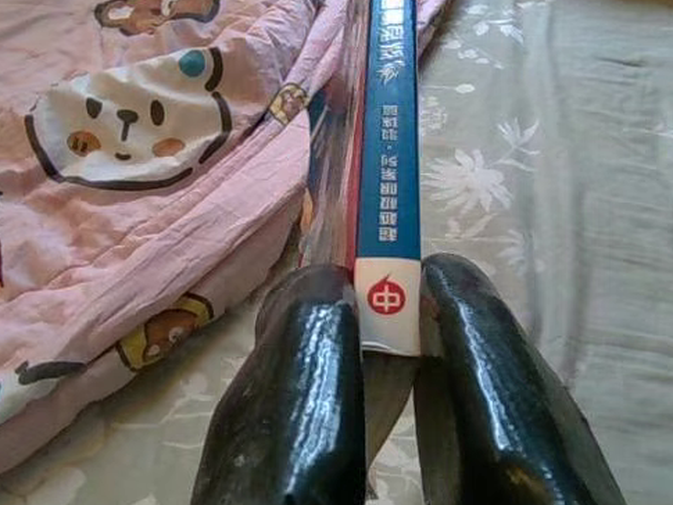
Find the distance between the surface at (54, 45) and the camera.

70.1 cm

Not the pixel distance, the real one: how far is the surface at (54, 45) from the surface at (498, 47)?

56.0 cm

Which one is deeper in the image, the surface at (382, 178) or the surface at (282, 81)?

the surface at (282, 81)

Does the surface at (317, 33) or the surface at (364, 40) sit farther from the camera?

the surface at (317, 33)

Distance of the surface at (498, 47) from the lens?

70.9 cm

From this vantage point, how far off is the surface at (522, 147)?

57.7 cm

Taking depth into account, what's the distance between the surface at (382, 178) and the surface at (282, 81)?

52.6 cm

